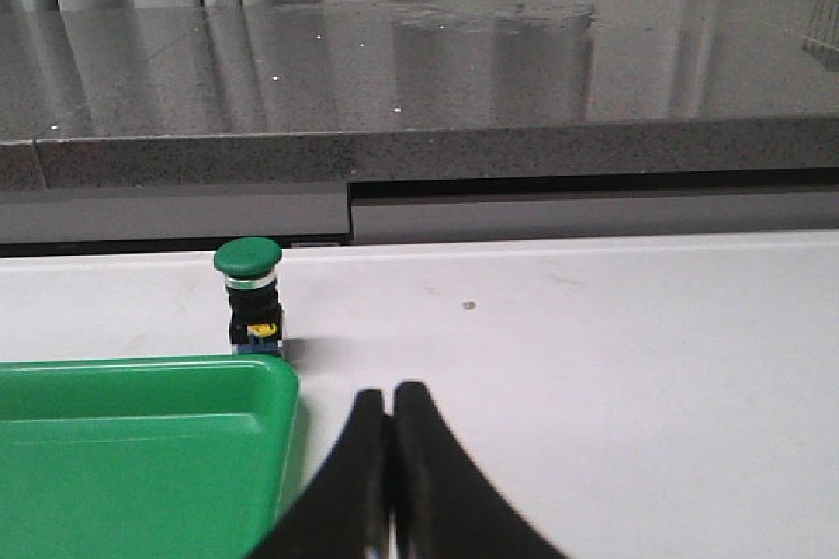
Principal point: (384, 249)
Prompt: With axes x right, y down, z forward, give the vector in mm that goes from the camera to the green button.
Response: (-78, 5, 389)

